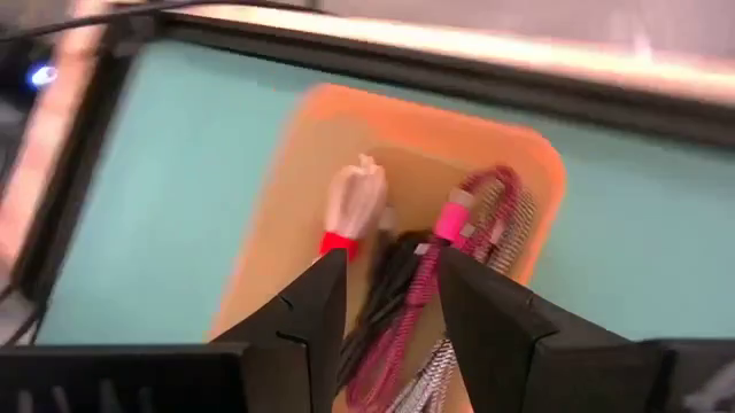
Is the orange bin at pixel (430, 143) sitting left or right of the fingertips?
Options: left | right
right
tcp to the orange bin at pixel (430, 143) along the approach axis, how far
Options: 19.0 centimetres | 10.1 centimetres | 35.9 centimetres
10.1 centimetres
